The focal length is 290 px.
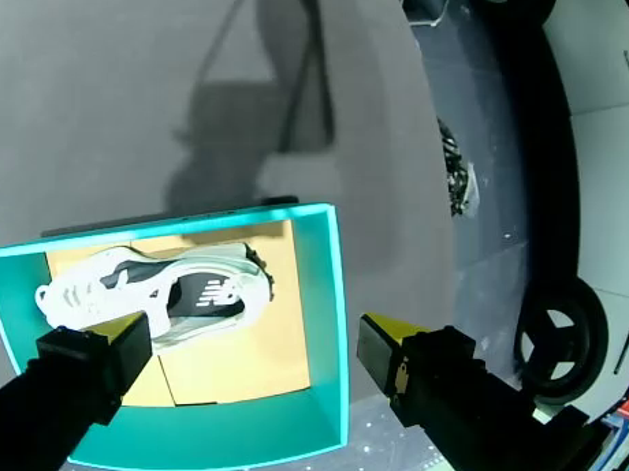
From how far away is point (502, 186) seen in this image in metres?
1.56

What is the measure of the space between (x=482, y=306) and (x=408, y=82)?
65.91 inches

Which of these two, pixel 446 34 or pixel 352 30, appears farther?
pixel 446 34

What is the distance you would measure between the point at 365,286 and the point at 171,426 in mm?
354

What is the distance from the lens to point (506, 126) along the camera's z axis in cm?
153.8

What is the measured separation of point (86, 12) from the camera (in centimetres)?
24.2

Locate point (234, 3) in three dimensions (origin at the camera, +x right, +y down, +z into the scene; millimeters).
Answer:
(-106, -350, 320)

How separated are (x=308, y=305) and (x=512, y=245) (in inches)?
74.38

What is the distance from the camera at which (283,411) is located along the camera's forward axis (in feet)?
1.18

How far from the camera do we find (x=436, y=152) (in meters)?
0.45

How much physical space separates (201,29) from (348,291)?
440mm

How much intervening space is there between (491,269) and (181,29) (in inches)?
75.89

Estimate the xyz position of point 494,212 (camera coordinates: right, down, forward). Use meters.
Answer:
(1.129, -0.118, 1.548)

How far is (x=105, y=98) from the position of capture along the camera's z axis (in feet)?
0.93

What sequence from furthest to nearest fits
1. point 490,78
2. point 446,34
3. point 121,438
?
point 490,78, point 446,34, point 121,438

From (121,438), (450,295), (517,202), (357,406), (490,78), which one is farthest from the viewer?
(517,202)

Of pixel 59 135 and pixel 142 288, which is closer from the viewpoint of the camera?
pixel 142 288

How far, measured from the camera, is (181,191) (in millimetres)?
333

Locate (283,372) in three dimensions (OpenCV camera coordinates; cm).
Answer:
(-3.9, 20.5, 39.7)

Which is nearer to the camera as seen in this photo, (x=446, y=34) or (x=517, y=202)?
(x=446, y=34)

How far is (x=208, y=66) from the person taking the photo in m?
0.32

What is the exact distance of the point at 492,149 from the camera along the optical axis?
1.50 meters

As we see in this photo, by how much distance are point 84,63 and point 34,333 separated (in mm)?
388
